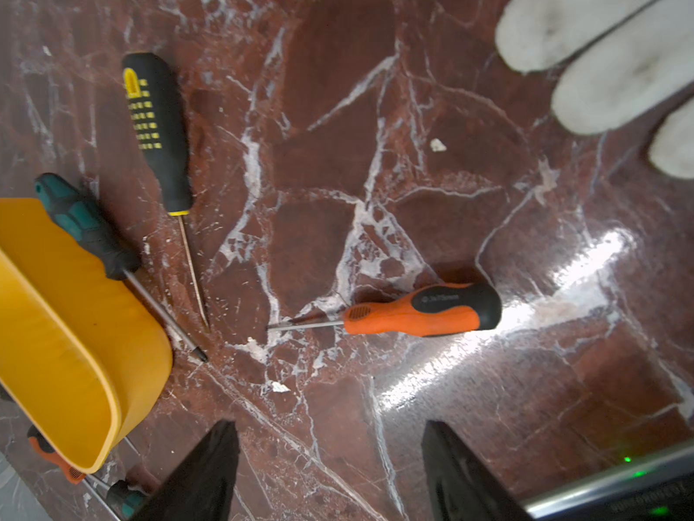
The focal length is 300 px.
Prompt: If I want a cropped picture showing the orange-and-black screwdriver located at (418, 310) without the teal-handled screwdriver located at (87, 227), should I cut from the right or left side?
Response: Left

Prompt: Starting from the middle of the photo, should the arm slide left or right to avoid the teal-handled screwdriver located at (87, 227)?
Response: Right

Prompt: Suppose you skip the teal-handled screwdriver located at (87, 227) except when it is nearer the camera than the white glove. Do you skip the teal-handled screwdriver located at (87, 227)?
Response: Yes

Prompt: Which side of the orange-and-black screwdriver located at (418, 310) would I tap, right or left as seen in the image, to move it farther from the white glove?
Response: Right

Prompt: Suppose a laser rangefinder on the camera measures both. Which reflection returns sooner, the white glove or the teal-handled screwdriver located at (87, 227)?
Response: The white glove

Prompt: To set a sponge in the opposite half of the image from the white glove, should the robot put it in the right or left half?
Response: Left

